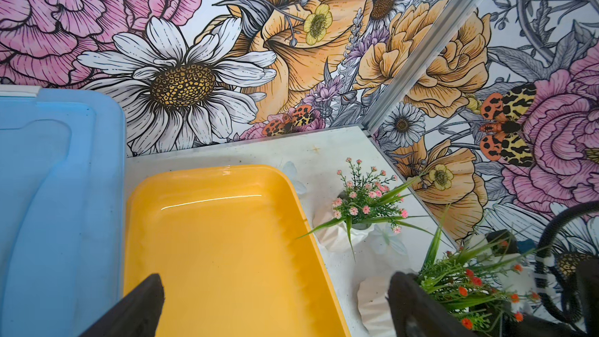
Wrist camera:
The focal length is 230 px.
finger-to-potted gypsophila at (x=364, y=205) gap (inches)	11.0
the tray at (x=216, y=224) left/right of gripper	left
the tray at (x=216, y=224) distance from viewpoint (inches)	15.3
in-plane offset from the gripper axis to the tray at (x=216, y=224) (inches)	4.2 left, 7.2 down
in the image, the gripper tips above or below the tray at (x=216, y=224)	below
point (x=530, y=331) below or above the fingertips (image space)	below
